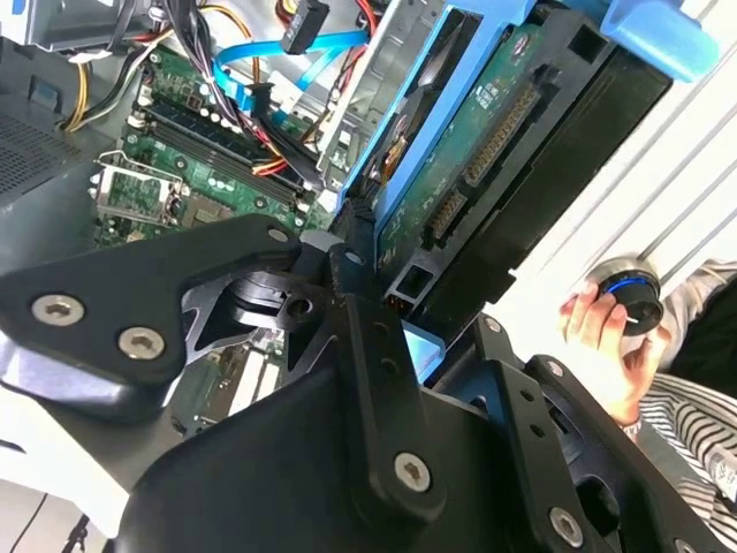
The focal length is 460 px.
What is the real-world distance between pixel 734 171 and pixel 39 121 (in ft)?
1.964

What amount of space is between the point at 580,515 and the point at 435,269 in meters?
0.065

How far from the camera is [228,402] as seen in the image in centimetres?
43.9

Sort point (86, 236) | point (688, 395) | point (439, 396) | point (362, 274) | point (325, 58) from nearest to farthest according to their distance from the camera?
point (439, 396), point (362, 274), point (325, 58), point (86, 236), point (688, 395)

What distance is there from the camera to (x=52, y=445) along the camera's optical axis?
6.3 cm

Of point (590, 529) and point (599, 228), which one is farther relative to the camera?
point (599, 228)

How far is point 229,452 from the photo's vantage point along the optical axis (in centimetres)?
6.0

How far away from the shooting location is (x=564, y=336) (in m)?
0.470

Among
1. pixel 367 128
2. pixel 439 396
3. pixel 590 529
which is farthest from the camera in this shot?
pixel 367 128

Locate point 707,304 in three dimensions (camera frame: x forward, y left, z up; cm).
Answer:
(71.4, -53.9, -4.8)

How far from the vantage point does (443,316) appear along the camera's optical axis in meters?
0.126

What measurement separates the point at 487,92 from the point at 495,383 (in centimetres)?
7.0

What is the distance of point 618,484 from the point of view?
91mm

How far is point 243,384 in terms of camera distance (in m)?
0.470

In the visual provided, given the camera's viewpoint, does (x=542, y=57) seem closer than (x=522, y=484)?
No

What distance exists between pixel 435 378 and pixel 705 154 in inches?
16.45

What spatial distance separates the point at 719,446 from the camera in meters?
0.636

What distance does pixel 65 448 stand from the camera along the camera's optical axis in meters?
0.061

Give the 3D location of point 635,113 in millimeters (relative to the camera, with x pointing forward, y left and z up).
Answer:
(96, -57, 34)

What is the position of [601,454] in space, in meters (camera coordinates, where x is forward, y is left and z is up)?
(0.096, -0.050, -0.038)

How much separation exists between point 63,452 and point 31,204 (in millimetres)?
320

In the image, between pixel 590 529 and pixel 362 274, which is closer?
pixel 590 529

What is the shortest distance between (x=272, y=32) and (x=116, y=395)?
36.4 cm
